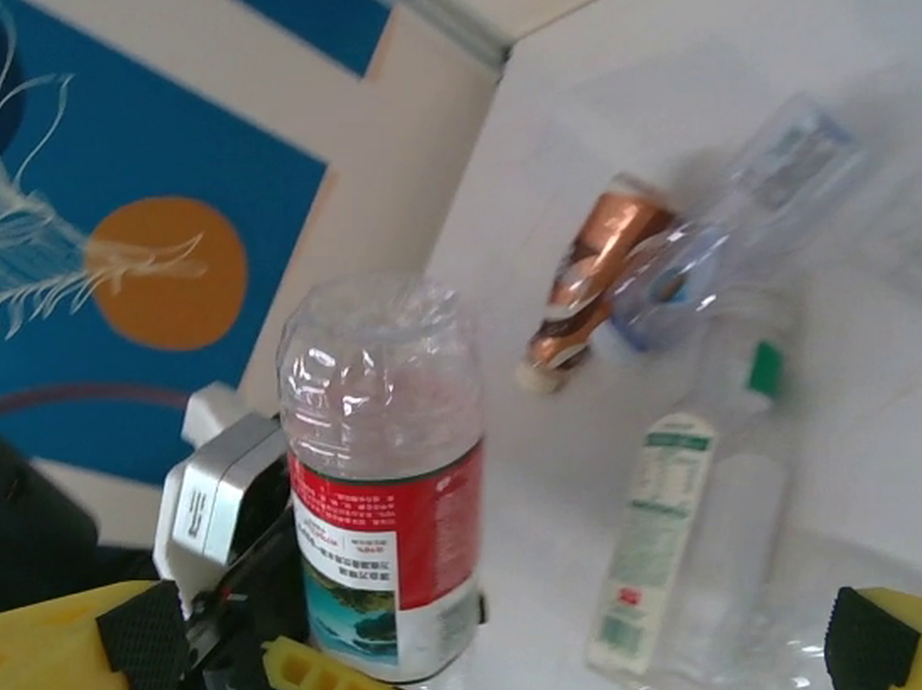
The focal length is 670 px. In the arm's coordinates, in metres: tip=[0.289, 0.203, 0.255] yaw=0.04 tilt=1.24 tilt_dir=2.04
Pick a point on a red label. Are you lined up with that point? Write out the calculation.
Red label: at (429, 512)
Going straight down, the gripper lands: right of the image
Error right in the image ≈ -0.081 m
Error up in the image ≈ 0.048 m
Image right, in the arm's axes = (cos(yaw), sin(yaw)) = (cos(0.04), sin(0.04)) = (0.999, 0.040)
Image up, in the arm's axes = (-sin(yaw), cos(yaw)) = (-0.040, 0.999)
Move = error right × image right + error up × image up = -0.081 × (0.999, 0.040) + 0.048 × (-0.040, 0.999) = (-0.083, 0.045) m
New position = tip + move = (0.289, 0.203) + (-0.083, 0.045) = (0.206, 0.248) m
Length of the move = √((-0.083)² + 0.045²) = 0.094 m
Lined up (within 0.02 m)? 0.094 ≥ 0.02, so no
